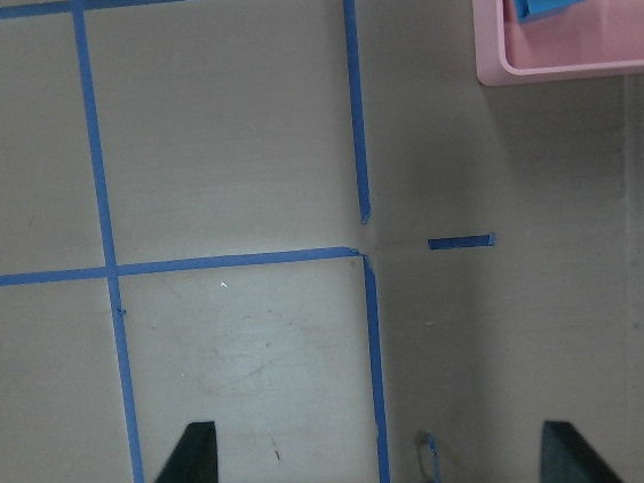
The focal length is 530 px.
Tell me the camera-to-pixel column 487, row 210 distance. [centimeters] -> 48 centimetres
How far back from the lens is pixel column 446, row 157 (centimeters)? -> 48 centimetres
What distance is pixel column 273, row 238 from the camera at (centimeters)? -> 49 centimetres
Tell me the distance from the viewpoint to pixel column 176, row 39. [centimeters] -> 48 centimetres
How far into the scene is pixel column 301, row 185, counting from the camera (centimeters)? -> 49 centimetres
